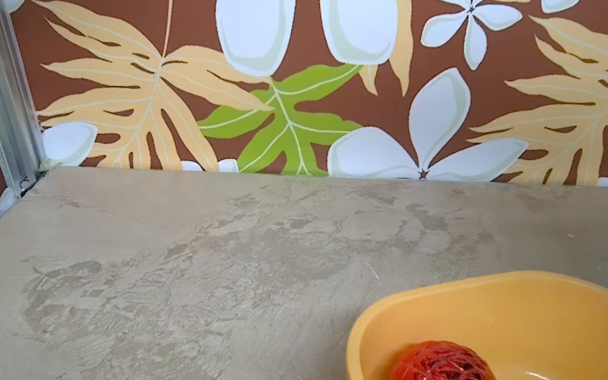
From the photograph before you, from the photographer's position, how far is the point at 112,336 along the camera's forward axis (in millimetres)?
266

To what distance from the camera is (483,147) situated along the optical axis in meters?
0.524

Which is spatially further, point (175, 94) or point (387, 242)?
point (175, 94)

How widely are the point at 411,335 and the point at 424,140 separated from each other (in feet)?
1.069

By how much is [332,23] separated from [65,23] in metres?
0.276

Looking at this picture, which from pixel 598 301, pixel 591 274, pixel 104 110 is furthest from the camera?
pixel 104 110

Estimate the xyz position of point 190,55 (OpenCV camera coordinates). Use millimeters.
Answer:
(-124, -132, 471)

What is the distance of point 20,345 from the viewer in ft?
0.834

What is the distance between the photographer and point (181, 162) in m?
0.522

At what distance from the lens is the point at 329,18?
0.461m

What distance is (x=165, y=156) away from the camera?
51.8 centimetres

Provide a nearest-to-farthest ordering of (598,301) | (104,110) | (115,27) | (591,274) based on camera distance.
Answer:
(598,301), (591,274), (115,27), (104,110)

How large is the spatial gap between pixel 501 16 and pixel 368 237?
0.841ft

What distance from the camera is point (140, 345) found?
0.856 feet

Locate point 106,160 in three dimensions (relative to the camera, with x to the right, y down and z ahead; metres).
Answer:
(-0.242, -0.032, 0.518)

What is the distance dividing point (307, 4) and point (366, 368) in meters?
0.356

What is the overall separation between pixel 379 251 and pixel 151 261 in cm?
19.0

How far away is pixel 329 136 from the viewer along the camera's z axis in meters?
0.514

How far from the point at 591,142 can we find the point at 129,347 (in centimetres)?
53.4

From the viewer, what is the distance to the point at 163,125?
502 millimetres

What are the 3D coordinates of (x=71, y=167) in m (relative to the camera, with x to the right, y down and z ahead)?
(-0.261, -0.022, 0.470)

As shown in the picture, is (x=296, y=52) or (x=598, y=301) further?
(x=296, y=52)
